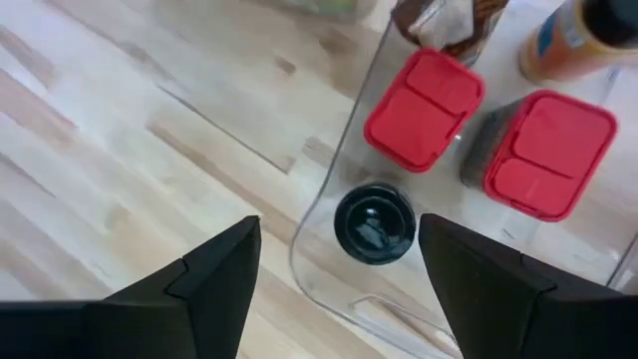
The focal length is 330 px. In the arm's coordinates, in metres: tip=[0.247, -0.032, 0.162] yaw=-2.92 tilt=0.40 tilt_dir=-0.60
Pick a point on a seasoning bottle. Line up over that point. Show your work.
Seasoning bottle: at (374, 223)
Spot straight below the gripper: (371, 205)
Gap right in the image ≈ 0.001 m
Gap up in the image ≈ -0.009 m
Image right, in the arm's axes = (cos(yaw), sin(yaw)) = (cos(-2.92), sin(-2.92)) = (-0.976, -0.220)
Image up, in the arm's axes = (-sin(yaw), cos(yaw)) = (0.220, -0.976)
Move = gap right × image right + gap up × image up = 0.001 × (-0.976, -0.220) + (-0.009) × (0.220, -0.976) = (-0.003, 0.009) m
Goal = tip + move = (0.247, -0.032) + (-0.003, 0.009) = (0.244, -0.023) m
Distance to move = √((-0.003)² + 0.009²) = 0.009 m
Already lined up (within 0.02 m)? 0.009 < 0.02, so yes
